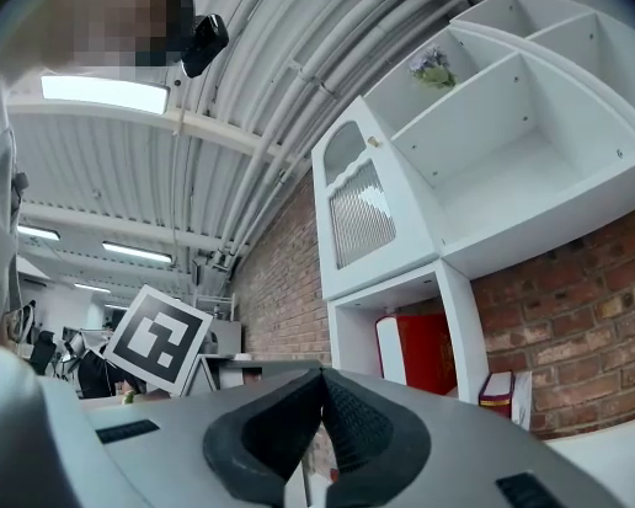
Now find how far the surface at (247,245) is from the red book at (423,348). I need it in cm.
276.4 centimetres

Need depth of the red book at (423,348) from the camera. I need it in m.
0.281 metres

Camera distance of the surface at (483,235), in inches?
8.5 inches

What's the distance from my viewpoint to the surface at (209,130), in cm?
130.1 centimetres

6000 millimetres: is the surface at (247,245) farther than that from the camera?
no

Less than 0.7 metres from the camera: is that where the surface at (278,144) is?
no

